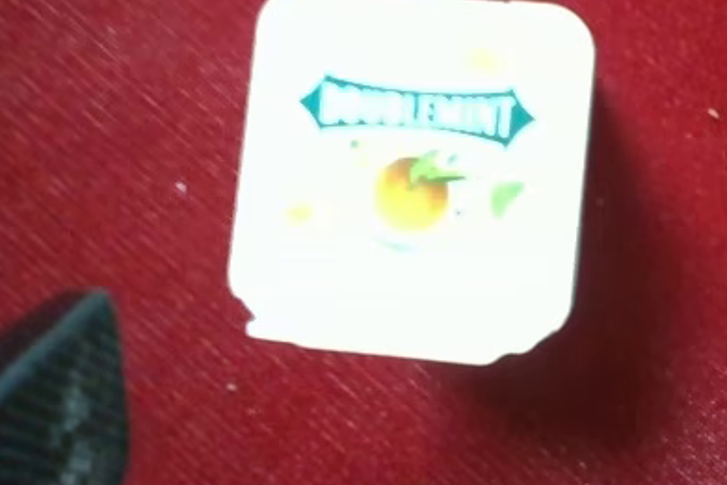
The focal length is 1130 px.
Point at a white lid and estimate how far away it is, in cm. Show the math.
Position in the image: (411, 190)
Edges: (242, 159), (581, 190)
Apparent size = sqrt((581 - 242)^2 + (190 - 159)^2) = 340 px
Actual size ≈ 4.0 cm
Depth = focal length * actual size / apparent size = 1130 * 4.0 / 340 = 13.3 cm
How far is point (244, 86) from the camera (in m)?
0.22
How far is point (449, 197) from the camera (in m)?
0.13
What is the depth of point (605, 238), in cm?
21.0
